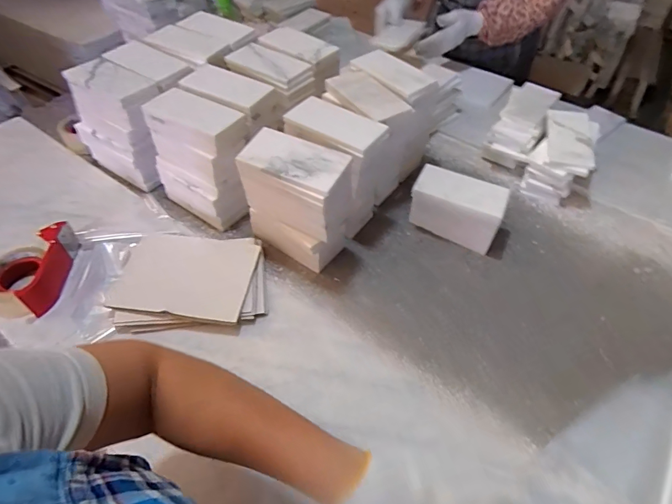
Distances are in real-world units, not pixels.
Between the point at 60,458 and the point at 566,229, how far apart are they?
2.725ft

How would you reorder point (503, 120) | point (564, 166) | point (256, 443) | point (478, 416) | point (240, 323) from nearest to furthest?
point (256, 443)
point (478, 416)
point (240, 323)
point (564, 166)
point (503, 120)

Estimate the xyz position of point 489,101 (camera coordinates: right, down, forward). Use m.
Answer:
(0.387, -0.382, 1.055)

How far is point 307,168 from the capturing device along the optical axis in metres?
0.572

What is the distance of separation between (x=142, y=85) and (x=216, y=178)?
22.4 centimetres

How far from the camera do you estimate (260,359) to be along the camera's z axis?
1.906ft

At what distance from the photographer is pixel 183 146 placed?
0.672m

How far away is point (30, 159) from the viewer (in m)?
0.899

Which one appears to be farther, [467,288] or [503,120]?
[503,120]

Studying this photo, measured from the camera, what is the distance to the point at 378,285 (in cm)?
70.0

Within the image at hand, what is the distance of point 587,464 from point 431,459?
183 mm

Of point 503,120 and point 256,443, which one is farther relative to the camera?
point 503,120

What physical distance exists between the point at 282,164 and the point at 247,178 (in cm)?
8.1

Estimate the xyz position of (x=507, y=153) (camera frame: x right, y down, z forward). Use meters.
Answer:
(0.356, -0.204, 0.864)

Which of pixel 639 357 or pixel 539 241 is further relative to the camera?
pixel 539 241

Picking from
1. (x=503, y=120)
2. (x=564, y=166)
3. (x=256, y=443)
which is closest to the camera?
(x=256, y=443)

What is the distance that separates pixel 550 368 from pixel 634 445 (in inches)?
5.09

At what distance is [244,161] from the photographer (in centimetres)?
59.3

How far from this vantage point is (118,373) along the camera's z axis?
1.139 ft

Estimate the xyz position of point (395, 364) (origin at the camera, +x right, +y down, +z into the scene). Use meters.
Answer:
(0.085, 0.160, 0.594)

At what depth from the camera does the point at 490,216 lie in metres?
0.677

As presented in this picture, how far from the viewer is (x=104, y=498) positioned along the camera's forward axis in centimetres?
22.1

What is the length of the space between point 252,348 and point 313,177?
25.7cm
